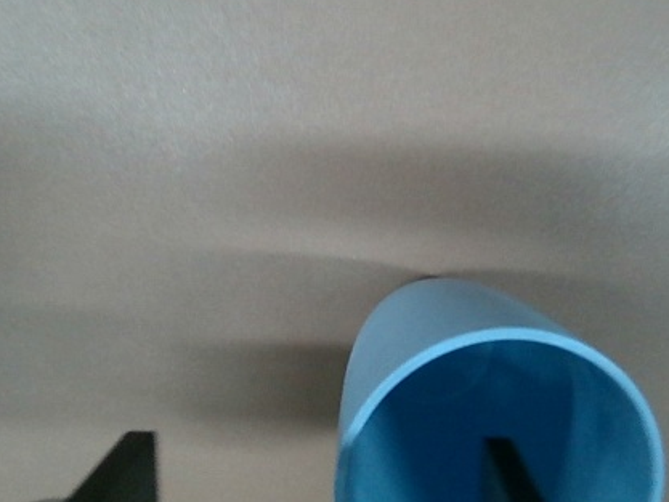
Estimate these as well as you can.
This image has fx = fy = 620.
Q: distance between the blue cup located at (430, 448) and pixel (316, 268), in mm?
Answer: Around 79mm, point to point.
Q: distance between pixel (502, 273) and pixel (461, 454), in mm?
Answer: Around 70mm, point to point.
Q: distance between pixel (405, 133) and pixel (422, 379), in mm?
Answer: Around 97mm, point to point.
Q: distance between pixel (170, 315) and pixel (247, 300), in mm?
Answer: Around 30mm, point to point.
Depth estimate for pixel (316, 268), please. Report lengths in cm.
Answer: It's 24.1cm away.
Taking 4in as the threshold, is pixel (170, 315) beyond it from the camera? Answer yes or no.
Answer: yes
